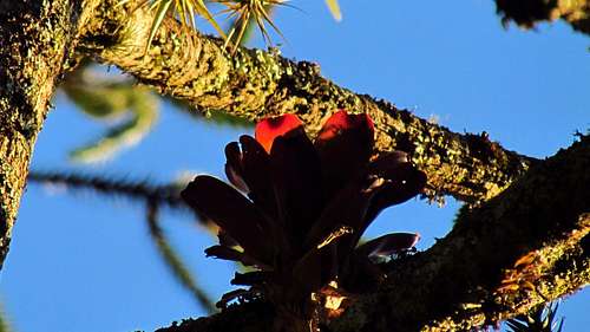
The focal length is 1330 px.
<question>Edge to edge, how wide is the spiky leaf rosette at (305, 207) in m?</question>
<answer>0.35 metres</answer>
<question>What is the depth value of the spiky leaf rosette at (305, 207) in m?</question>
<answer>2.06 metres</answer>
